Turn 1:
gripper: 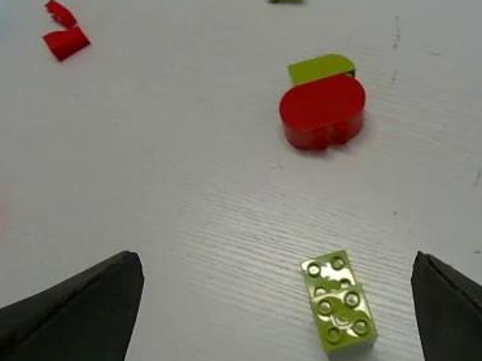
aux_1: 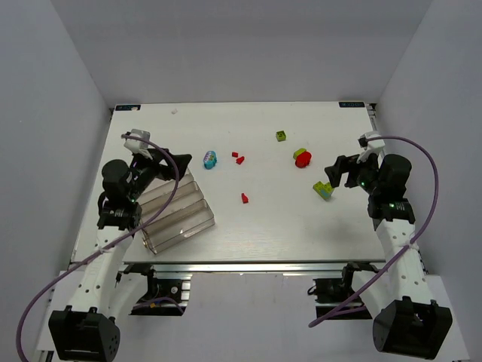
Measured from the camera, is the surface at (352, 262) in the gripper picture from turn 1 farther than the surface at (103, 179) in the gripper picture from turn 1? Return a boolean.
false
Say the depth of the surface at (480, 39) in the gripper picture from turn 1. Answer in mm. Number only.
395
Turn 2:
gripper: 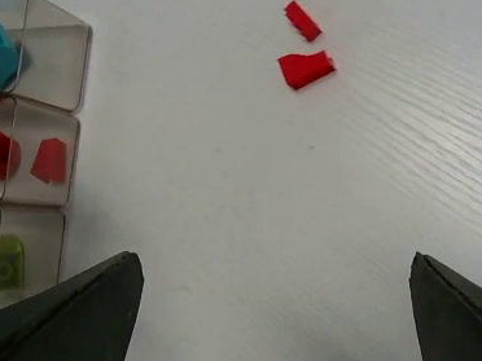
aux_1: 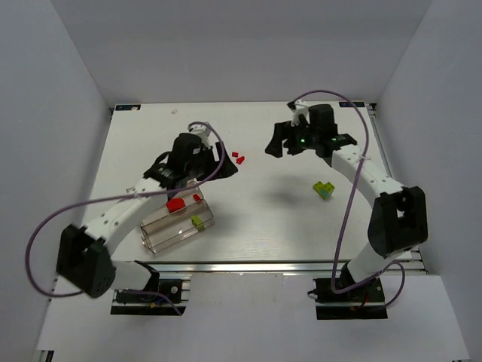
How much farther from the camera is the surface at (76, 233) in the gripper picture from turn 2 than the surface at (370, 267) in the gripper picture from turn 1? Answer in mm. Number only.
82
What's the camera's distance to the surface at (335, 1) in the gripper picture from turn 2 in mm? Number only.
342
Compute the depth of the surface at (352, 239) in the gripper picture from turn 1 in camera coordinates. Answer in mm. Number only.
351
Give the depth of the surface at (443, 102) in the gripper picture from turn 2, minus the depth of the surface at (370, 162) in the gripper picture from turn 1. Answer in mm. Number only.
-72
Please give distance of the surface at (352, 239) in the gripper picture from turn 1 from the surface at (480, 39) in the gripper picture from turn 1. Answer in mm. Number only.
197
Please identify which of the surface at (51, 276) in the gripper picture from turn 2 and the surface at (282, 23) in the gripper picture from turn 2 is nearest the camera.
surface at (282, 23) in the gripper picture from turn 2
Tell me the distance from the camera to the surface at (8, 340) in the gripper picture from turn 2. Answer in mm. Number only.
88
